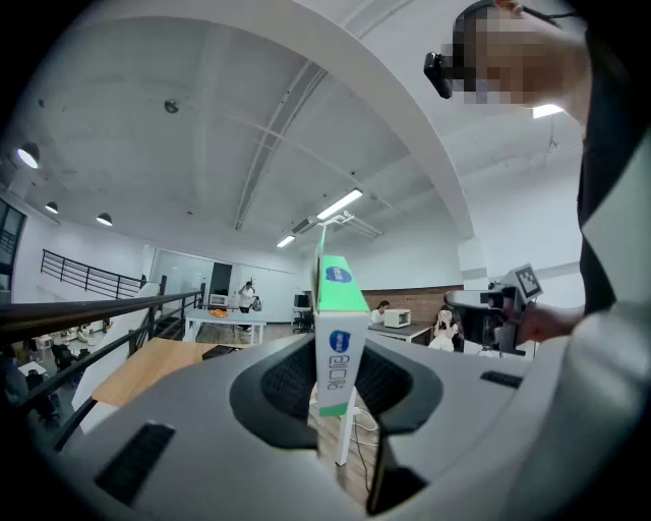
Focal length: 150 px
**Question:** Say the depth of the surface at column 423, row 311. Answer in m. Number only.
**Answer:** 2.65

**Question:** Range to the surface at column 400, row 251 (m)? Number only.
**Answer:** 3.24

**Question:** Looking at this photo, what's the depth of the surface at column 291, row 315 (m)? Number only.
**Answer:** 5.85

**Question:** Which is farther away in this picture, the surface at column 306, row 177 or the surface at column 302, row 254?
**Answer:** surface at column 302, row 254

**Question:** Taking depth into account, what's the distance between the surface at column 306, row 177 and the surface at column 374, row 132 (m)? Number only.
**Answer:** 1.53

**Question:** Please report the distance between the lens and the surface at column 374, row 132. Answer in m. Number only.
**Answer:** 1.79

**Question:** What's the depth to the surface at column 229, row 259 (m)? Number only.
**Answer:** 5.03

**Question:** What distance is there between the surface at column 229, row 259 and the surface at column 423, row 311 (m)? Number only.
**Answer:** 6.03

